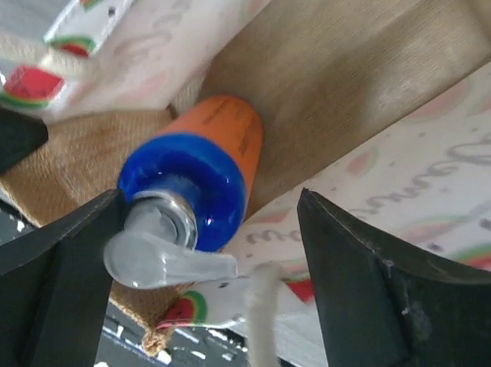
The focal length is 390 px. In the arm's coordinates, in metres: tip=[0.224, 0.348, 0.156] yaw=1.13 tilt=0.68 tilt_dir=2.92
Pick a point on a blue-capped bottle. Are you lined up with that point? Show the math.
Blue-capped bottle: pixel (185, 182)
Where the gripper would land if it went straight down: (213, 193)
Error right in the image ≈ -0.010 m
Error up in the image ≈ 0.005 m
Image right, in the arm's axes = (cos(yaw), sin(yaw)) = (cos(1.13), sin(1.13)) = (0.427, 0.904)
Image up, in the arm's axes = (-sin(yaw), cos(yaw)) = (-0.904, 0.427)
Move = error right · image right + error up · image up = -0.010 · (0.427, 0.904) + 0.005 · (-0.904, 0.427) = (-0.009, -0.007) m
Target = tip + move = (0.224, 0.348) + (-0.009, -0.007) = (0.215, 0.341) m
Length of the move = √((-0.009)² + (-0.007)²) = 0.011 m
Lined up (within 0.02 m)? 0.011 < 0.02, so yes
